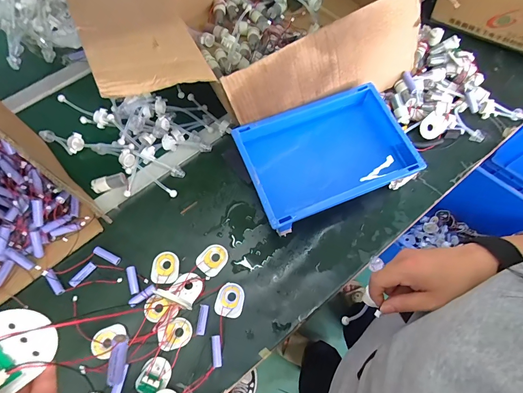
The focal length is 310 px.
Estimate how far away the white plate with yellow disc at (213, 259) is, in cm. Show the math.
Endpoints: (201, 271), (226, 248)
Actual size ≈ 6.4 cm
Size in pixels = √((226 − 201)² + (271 − 248)²) = 34 px
Depth = focal length × actual size / size in pixels = 310 × 6.4 / 34 = 58.4 cm
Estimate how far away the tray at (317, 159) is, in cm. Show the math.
Endpoints: (253, 185), (394, 118)
Actual size ≈ 31.6 cm
Size in pixels = √((394 − 253)² + (185 − 118)²) = 156 px
Depth = focal length × actual size / size in pixels = 310 × 31.6 / 156 = 62.8 cm
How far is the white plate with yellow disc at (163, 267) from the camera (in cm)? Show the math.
Endpoints: (164, 251), (164, 284)
Actual size ≈ 6.1 cm
Size in pixels = 284 − 251 = 33 px
Depth = focal length × actual size / size in pixels = 310 × 6.1 / 33 = 57.3 cm
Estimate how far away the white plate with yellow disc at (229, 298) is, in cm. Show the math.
Endpoints: (229, 282), (229, 318)
Actual size ≈ 6.4 cm
Size in pixels = 318 − 282 = 36 px
Depth = focal length × actual size / size in pixels = 310 × 6.4 / 36 = 55.1 cm
